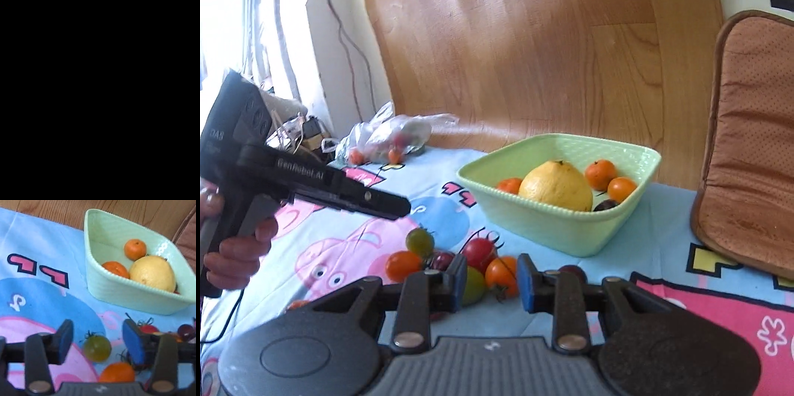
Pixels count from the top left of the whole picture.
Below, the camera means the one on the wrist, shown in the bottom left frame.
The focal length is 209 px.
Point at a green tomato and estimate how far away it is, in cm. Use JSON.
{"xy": [97, 348], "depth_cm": 17.8}
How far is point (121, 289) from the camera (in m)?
0.224
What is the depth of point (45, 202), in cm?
35.5
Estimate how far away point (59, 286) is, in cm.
23.7
